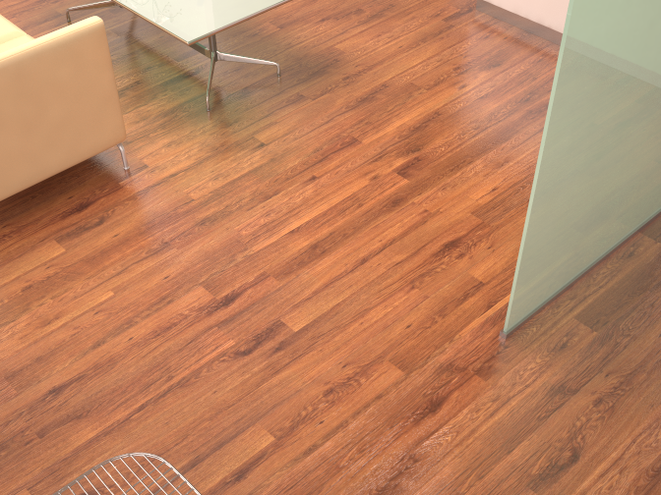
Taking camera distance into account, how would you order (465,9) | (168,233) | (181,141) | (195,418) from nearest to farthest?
(195,418), (168,233), (181,141), (465,9)

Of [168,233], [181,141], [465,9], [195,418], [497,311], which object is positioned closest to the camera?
[195,418]

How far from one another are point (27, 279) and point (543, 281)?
2.24 m

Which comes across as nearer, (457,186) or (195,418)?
(195,418)

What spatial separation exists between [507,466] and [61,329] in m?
1.90

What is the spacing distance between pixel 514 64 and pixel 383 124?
1003 millimetres

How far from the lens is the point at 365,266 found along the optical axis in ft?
12.8

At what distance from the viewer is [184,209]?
4.21 meters

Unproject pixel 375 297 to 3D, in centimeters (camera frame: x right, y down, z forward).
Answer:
(19, 22, 375)

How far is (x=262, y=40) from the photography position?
5.45 meters

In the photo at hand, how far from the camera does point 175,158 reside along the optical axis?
4532 mm

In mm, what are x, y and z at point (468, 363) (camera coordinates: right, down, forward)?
(554, 468, 3464)

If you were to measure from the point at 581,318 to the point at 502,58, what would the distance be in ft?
7.03

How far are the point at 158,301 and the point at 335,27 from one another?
254 centimetres

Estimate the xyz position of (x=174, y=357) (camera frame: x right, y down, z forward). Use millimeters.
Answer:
(-635, 446, 3499)

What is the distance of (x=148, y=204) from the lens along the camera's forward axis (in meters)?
4.25

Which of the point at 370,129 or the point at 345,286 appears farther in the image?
the point at 370,129

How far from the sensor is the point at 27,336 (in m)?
3.59

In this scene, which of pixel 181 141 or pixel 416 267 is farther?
pixel 181 141

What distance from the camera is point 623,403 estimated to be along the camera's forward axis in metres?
3.31

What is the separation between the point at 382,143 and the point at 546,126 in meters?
1.77

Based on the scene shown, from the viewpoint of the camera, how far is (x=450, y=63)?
17.1 ft

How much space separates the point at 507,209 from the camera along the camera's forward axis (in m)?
4.20
